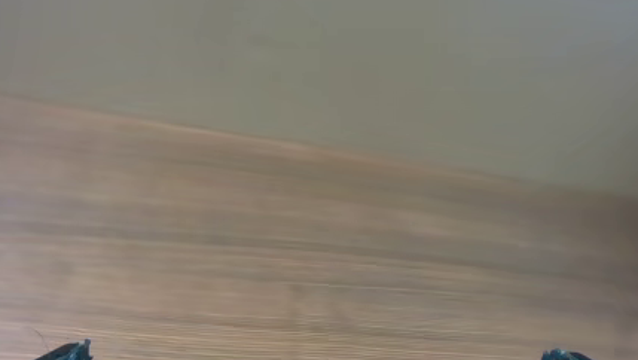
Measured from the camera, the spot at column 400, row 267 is 441 millimetres away.
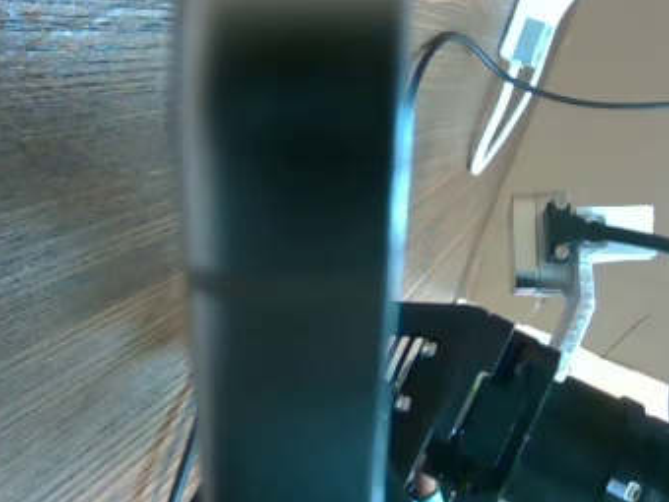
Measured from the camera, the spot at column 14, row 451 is 138 millimetres away.
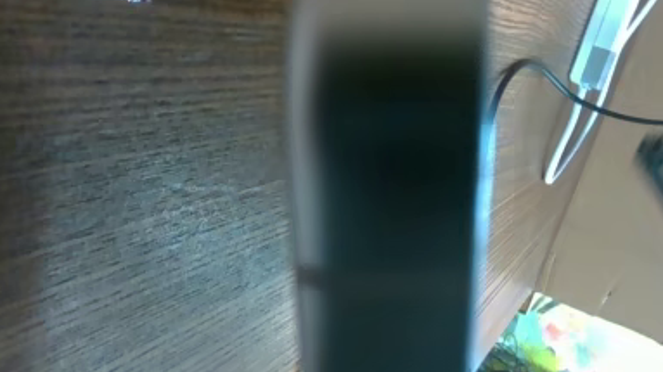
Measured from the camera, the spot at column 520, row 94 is 326 millimetres away.
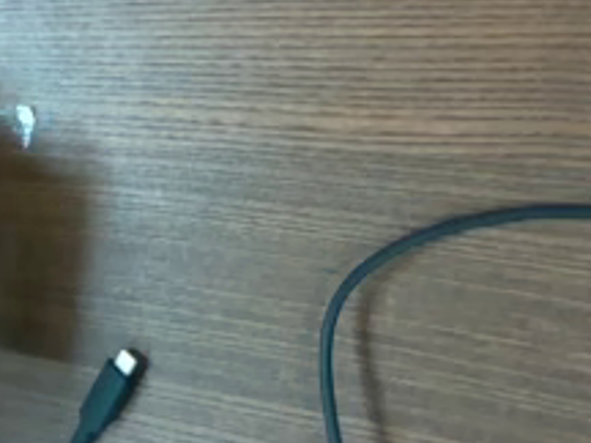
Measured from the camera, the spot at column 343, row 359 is 282 millimetres away.
